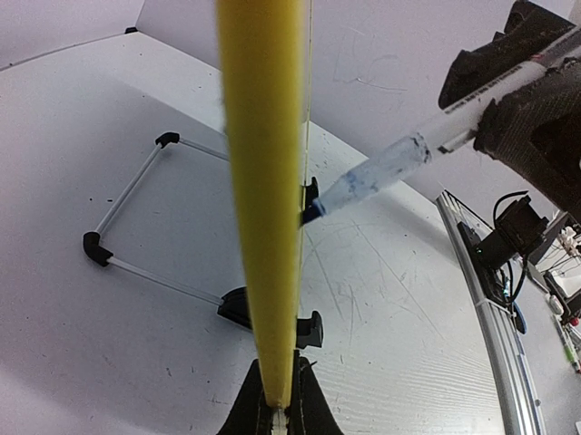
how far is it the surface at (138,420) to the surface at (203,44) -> Looks like 0.604 metres.
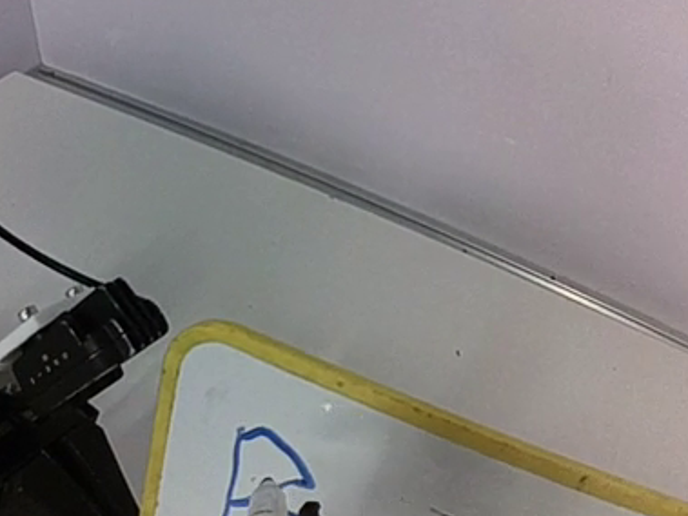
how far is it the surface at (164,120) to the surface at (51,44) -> Looks like 0.238 metres.
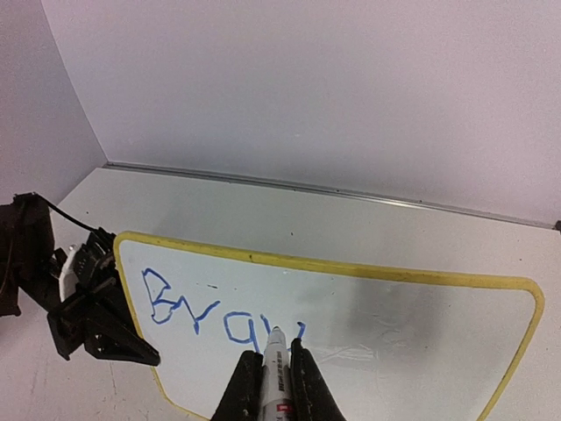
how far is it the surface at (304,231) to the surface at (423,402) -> Looks like 0.329 metres.
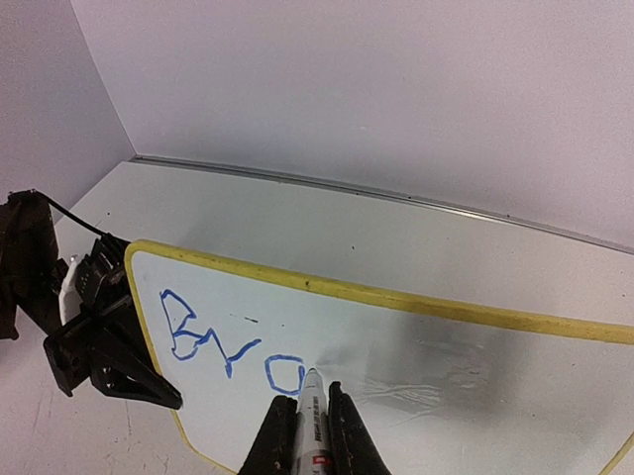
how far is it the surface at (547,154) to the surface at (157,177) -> Looks like 0.689 metres.
